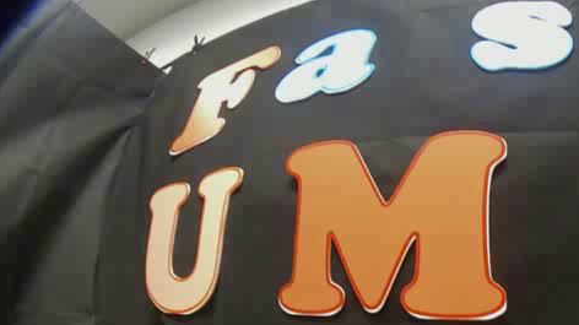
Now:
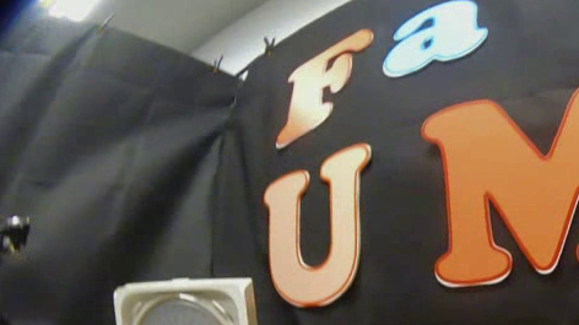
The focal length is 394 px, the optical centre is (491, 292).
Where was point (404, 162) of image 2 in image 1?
[274, 188]
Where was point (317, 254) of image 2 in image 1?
[184, 266]
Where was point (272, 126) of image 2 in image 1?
[172, 132]
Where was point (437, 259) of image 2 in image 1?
[281, 287]
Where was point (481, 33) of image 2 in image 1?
[367, 69]
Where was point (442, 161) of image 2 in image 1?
[297, 195]
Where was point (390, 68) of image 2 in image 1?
[282, 92]
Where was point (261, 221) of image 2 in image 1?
[145, 224]
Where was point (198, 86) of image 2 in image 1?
[124, 76]
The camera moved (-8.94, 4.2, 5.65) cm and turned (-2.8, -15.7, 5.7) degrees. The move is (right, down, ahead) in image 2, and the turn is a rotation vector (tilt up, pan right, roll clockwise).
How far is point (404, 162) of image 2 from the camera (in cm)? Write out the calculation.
Same point in image 1: (274, 188)
Lens distortion: too large to triangulate
Depth ≈ 60.5 cm
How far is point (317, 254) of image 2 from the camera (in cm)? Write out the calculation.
Same point in image 1: (184, 266)
Lens distortion: too large to triangulate
Depth ≈ 67.8 cm
